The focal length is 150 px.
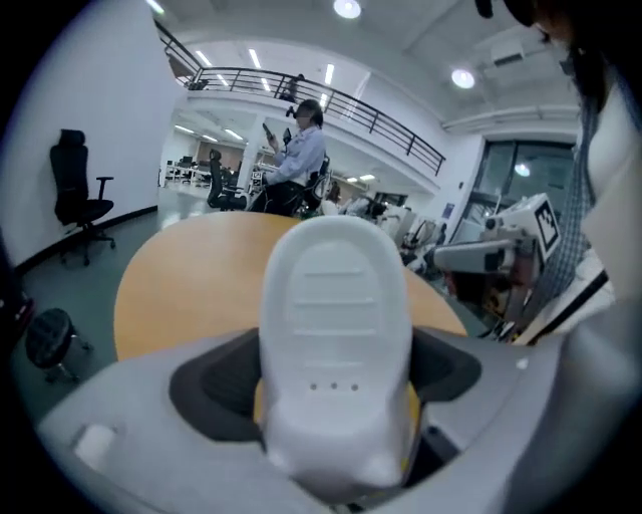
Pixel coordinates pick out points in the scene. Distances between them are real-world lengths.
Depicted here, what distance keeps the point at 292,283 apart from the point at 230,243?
39.9cm

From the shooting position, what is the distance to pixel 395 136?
2.900 metres

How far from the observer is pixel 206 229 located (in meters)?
0.397

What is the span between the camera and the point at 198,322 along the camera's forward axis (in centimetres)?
15.9

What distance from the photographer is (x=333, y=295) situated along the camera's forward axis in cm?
6.9

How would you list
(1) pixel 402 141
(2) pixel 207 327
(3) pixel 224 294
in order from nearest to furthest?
1. (2) pixel 207 327
2. (3) pixel 224 294
3. (1) pixel 402 141

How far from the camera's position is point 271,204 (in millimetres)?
944

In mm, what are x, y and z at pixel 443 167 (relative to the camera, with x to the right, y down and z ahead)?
(3098, -2309, 2992)

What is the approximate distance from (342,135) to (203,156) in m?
4.186

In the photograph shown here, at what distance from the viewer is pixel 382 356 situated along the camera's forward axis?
2.42 inches

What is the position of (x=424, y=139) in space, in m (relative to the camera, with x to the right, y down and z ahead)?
(2.466, -2.881, 2.765)

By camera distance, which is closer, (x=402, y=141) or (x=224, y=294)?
(x=224, y=294)

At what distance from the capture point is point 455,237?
2.803 meters

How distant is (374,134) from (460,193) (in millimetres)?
2426

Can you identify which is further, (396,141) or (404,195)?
(404,195)

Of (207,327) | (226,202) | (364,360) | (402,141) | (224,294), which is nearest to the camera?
(364,360)

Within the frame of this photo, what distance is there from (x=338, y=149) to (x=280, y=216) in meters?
3.462

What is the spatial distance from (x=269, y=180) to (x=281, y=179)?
0.085 meters

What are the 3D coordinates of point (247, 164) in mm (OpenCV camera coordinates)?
(-1659, -1970, 2750)

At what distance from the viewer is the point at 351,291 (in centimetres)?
6.9

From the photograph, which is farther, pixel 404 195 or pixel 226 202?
pixel 404 195

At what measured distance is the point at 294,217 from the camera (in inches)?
40.83

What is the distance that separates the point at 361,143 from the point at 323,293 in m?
3.944
